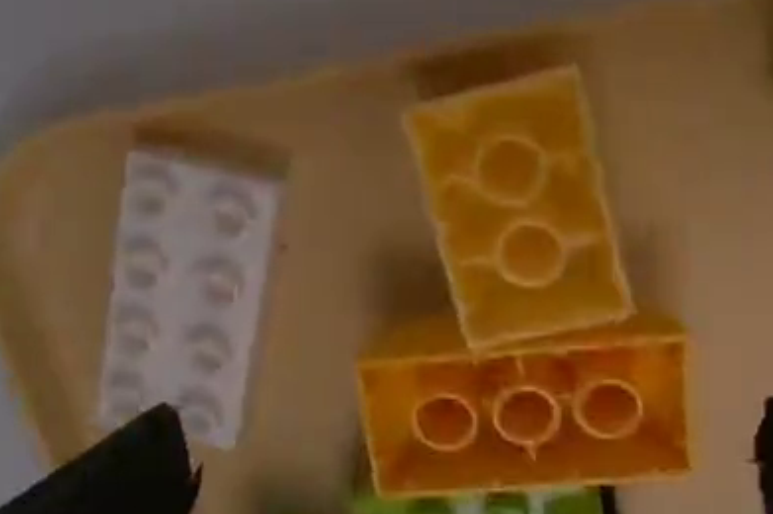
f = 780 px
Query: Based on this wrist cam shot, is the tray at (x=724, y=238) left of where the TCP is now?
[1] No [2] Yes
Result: 1
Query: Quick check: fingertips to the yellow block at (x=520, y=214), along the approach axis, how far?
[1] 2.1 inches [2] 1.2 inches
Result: 1
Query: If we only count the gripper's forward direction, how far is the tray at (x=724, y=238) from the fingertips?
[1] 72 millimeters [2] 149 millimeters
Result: 1
